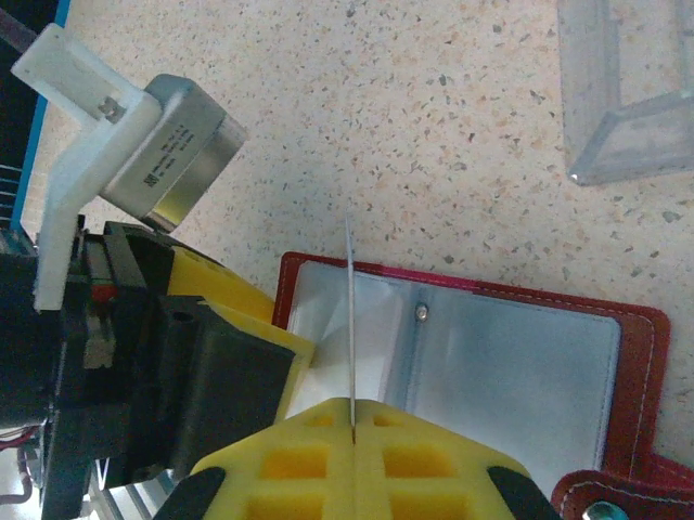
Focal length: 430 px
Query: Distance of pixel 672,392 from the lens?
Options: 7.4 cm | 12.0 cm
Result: 12.0 cm
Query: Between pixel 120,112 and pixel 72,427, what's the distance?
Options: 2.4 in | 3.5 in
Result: 3.5 in
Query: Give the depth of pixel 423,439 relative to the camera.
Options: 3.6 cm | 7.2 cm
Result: 7.2 cm
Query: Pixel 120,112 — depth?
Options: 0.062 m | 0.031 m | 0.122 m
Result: 0.122 m
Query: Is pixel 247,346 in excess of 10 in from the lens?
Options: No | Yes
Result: No
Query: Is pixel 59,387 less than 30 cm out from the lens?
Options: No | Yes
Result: Yes
